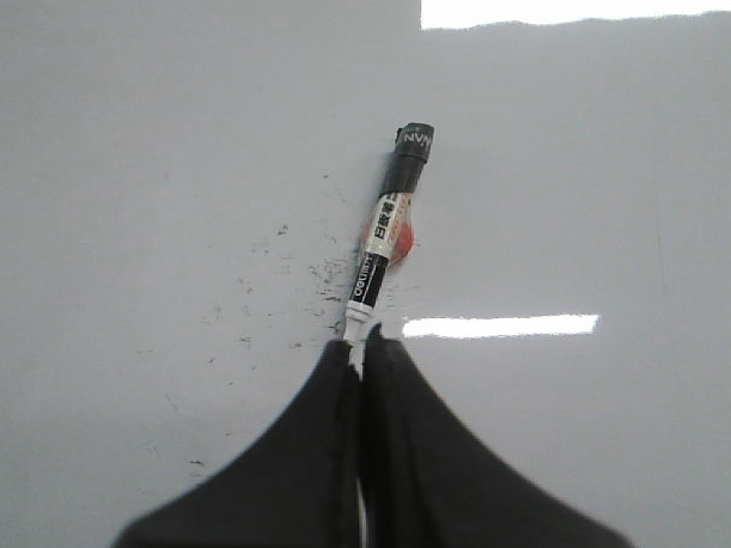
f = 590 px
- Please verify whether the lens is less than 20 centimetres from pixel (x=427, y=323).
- no
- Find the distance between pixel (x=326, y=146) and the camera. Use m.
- Close to 0.350 metres.
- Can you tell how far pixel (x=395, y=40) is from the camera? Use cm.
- Pixel (x=395, y=40) sits about 36.0 centimetres away.
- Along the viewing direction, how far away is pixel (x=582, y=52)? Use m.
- Around 0.359 metres.
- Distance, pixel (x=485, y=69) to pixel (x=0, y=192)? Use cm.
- Somewhere around 29.8 centimetres.
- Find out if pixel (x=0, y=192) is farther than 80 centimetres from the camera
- no
